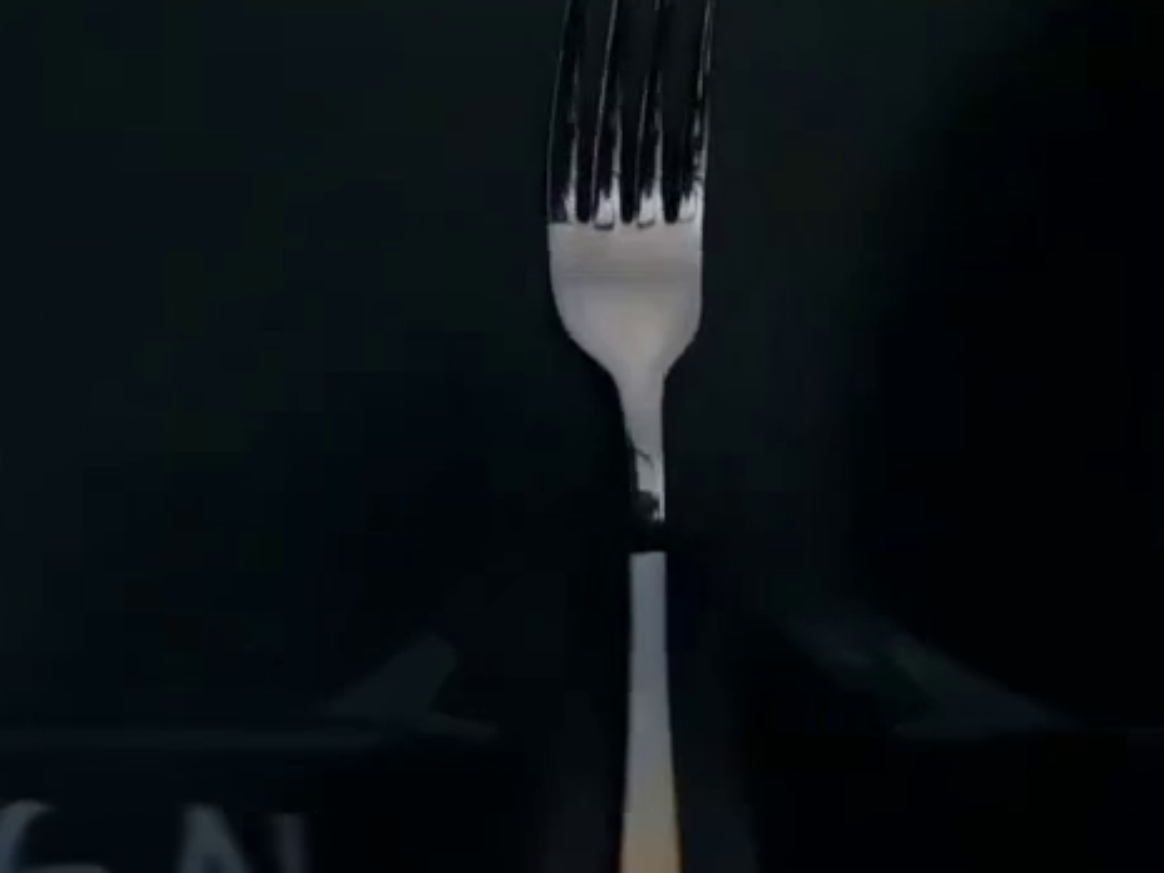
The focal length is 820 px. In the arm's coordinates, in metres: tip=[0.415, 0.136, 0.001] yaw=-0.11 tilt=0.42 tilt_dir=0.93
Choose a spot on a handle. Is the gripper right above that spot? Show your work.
Handle: pixel (650, 673)
Where the gripper would land: (645, 571)
Offset right in the picture ~ -0.002 m
Offset up in the picture ~ -0.012 m
Picture right, in the arm's axes = (cos(yaw), sin(yaw)) = (cos(-0.11), sin(-0.11)) = (0.994, -0.110)
Picture up, in the arm's axes = (-sin(yaw), cos(yaw)) = (0.110, 0.994)
Move = offset right * picture right + offset up * picture up = -0.002 * (0.994, -0.110) + (-0.012) * (0.110, 0.994) = (-0.003, -0.012) m
Target = tip + move = (0.415, 0.136) + (-0.003, -0.012) = (0.412, 0.124) m
Distance to move = sqrt((-0.003)**2 + (-0.012)**2) = 0.012 m
Lined up (within 0.02 m)? 0.012 < 0.02, so yes
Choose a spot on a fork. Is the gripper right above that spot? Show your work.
Fork: pixel (625, 269)
Where the gripper would land: (645, 571)
Offset right in the picture ~ -0.005 m
Offset up in the picture ~ 0.038 m
Picture right, in the arm's axes = (cos(yaw), sin(yaw)) = (cos(-0.11), sin(-0.11)) = (0.994, -0.110)
Picture up, in the arm's axes = (-sin(yaw), cos(yaw)) = (0.110, 0.994)
Move = offset right * picture right + offset up * picture up = -0.005 * (0.994, -0.110) + 0.038 * (0.110, 0.994) = (-0.001, 0.038) m
Target = tip + move = (0.415, 0.136) + (-0.001, 0.038) = (0.414, 0.174) m
Distance to move = sqrt((-0.001)**2 + 0.038**2) = 0.038 m
Lined up (within 0.02 m)? 0.038 >= 0.02, so no
